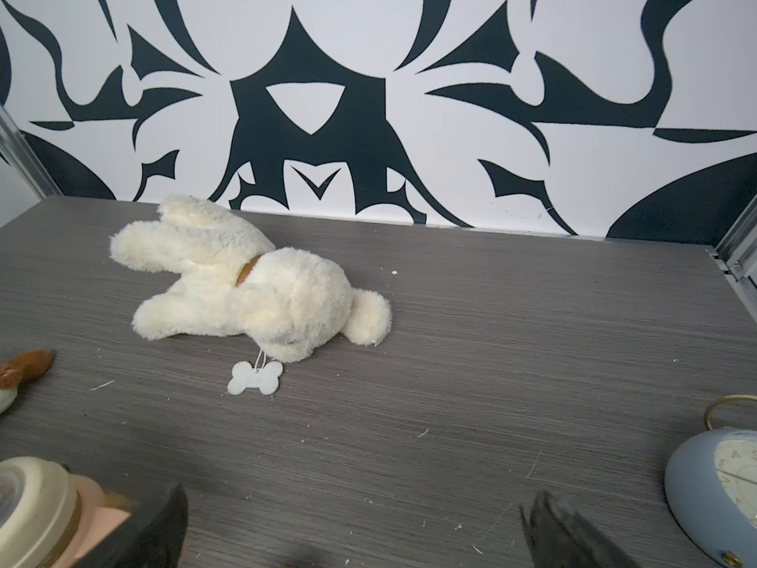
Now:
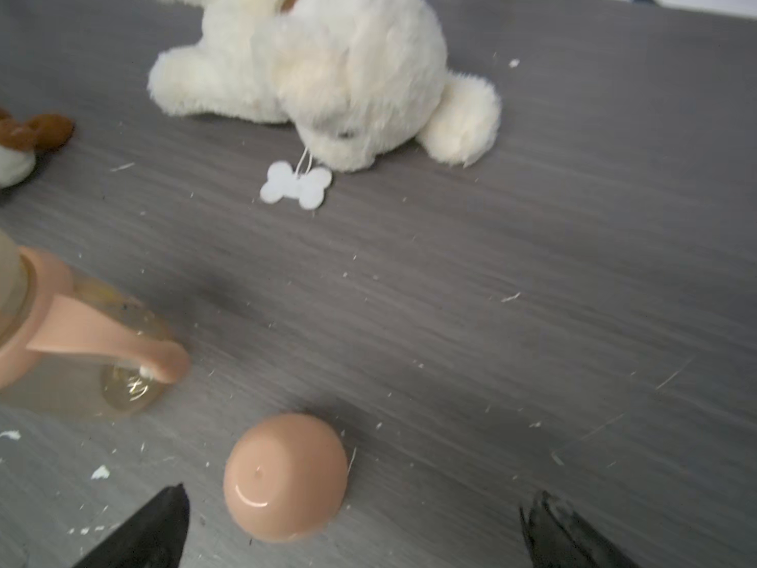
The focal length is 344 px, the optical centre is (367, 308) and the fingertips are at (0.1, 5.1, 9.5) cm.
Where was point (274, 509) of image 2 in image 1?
out of view
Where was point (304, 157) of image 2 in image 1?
[260, 356]
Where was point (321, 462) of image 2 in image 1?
out of view
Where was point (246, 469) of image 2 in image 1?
out of view
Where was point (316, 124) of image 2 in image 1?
[271, 341]
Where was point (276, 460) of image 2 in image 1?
out of view
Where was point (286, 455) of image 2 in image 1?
out of view
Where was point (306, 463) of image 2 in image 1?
out of view
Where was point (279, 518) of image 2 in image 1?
out of view
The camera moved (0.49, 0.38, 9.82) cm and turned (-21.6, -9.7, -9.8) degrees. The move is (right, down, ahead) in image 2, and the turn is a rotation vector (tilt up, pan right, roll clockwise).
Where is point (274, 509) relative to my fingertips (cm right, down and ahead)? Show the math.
Same point in image 1: out of view, so can't triangulate
Depth: about 14.7 cm
Right of the camera: about -4.0 cm
Down from the camera: about 8.0 cm
Offset = (right, down, depth) - fingertips = (-4.0, 8.0, 14.7) - (0.1, 5.1, 9.5) = (-4.1, 2.9, 5.2) cm
Between the fingers? no
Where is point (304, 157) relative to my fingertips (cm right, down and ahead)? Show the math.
Same point in image 1: (260, 356)
Lens distortion: small, but non-square pixels can throw off triangulation
Depth: about 28.0 cm
Right of the camera: about -5.1 cm
Down from the camera: about -11.5 cm
Offset = (right, down, depth) - fingertips = (-5.1, -11.5, 28.0) - (0.1, 5.1, 9.5) = (-5.2, -16.6, 18.5) cm
Between the fingers? no
